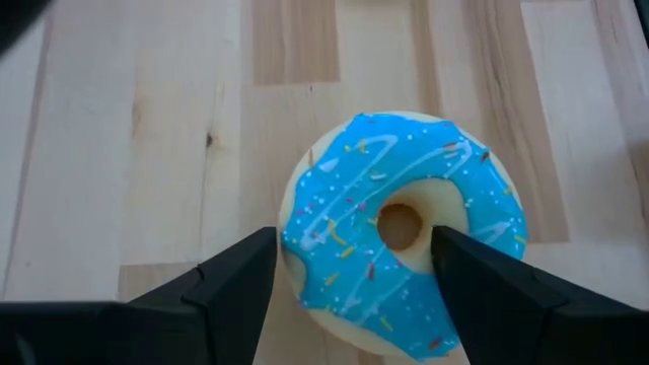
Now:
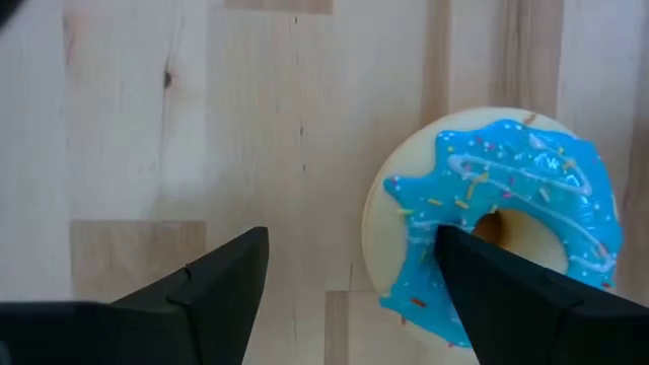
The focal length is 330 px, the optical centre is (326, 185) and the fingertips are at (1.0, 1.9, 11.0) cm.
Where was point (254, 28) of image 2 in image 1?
[277, 97]
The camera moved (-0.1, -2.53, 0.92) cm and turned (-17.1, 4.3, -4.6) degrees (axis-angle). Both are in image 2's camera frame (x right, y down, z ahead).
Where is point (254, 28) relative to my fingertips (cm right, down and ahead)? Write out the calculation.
Match in image 1: (277, 97)
Lens distortion: small
Corrected for the turn = (277, 97) rotated by (17.1, -4.3, 4.6) degrees = (255, -29)
Parallax in y = -29 − 28 = -57 px
Pixels from centre = -29 − 185 = -214 px
Depth = (focal length × move down − pixels from centre × move ahead) / parallax = (330 × (-2.53) − (-214) × 0.92) / (-57) = (-834.9 − (-196.88)) / (-57) = -638.02 / (-57) = 11.2 cm
Right of the camera = (x − centre x) × depth / focal length = (254 − 326) × 11.2 / 330 = -2.4 cm
Down from the camera = (y − centre y) × depth / focal length = (28 − 185) × 11.2 / 330 = -5.3 cm
From the fingertips = (right, down, depth) − fingertips = (-2.4, -5.3, 11.2) − (1.0, 1.9, 11.0) = (-3.4, -7.2, 0.2) cm
Between the fingers? no
